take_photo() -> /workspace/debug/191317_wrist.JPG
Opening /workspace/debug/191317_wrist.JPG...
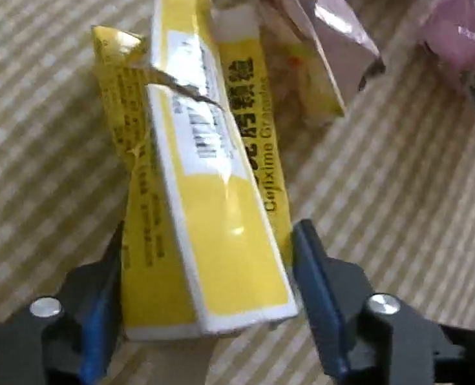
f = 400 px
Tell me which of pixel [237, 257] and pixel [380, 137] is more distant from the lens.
pixel [380, 137]
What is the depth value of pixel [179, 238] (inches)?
3.3 inches
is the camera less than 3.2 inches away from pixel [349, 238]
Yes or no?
no
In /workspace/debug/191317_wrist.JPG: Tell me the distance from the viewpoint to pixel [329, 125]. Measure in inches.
6.9 inches
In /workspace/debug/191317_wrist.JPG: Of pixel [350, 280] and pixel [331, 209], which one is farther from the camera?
pixel [331, 209]
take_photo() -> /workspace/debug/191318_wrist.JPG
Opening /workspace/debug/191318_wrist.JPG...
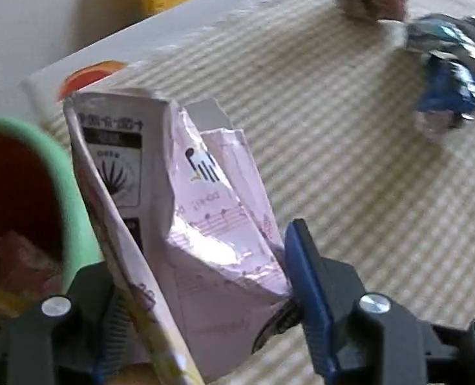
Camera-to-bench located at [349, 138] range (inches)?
11.1 inches
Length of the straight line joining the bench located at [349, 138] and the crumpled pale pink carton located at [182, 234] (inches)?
8.7 inches
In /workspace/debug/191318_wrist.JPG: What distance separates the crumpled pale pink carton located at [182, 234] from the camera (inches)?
3.4 inches
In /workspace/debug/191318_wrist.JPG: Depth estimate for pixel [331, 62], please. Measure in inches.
12.7 inches
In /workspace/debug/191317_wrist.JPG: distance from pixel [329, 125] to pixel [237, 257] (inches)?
4.2 inches
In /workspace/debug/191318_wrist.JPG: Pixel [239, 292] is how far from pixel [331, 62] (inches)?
11.0 inches
